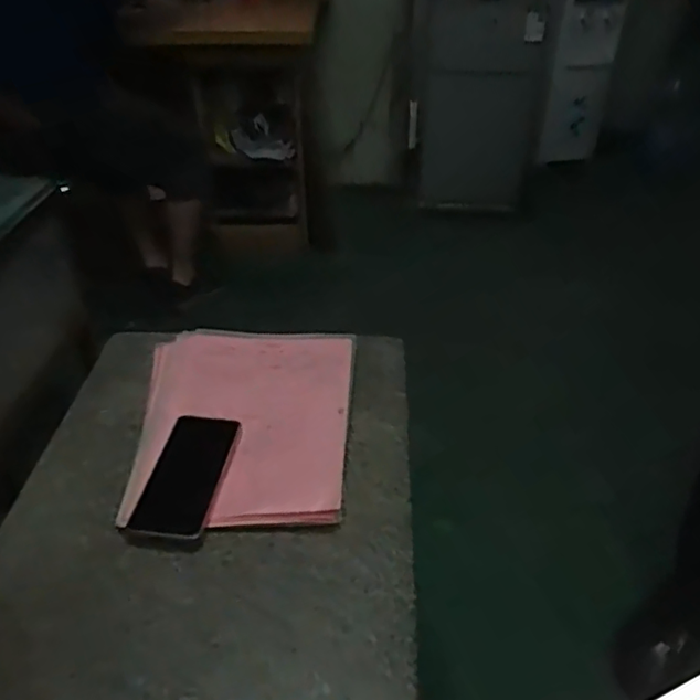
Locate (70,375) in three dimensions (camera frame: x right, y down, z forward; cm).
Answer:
(-34.5, 3.2, 81.5)

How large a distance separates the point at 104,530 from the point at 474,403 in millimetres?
1816

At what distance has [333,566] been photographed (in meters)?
0.639

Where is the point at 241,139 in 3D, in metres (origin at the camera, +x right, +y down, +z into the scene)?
(-0.370, -0.716, 2.249)

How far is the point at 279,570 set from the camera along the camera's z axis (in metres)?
0.637

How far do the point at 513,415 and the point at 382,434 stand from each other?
5.332 feet

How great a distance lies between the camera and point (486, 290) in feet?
7.505

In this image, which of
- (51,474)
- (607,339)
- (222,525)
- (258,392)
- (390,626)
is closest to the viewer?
(390,626)

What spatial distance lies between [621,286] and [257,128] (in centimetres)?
134.0

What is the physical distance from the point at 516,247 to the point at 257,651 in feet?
6.238

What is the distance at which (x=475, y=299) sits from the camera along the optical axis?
7.539ft

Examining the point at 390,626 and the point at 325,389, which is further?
the point at 325,389

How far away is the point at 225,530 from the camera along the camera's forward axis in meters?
0.671

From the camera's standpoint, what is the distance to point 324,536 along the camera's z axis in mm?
666

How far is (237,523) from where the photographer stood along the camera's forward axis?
2.212 ft

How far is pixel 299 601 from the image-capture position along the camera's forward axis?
610 millimetres

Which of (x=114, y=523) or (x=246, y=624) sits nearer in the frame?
(x=246, y=624)

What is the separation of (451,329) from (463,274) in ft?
0.652

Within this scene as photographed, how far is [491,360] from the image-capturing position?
2.330 meters

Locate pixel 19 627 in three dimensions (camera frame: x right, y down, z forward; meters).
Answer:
(-0.290, 0.243, 0.579)

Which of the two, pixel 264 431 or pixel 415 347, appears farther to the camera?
pixel 415 347

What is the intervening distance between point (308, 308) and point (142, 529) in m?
1.634

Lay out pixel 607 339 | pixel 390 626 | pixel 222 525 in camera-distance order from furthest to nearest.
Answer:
pixel 607 339 > pixel 222 525 > pixel 390 626
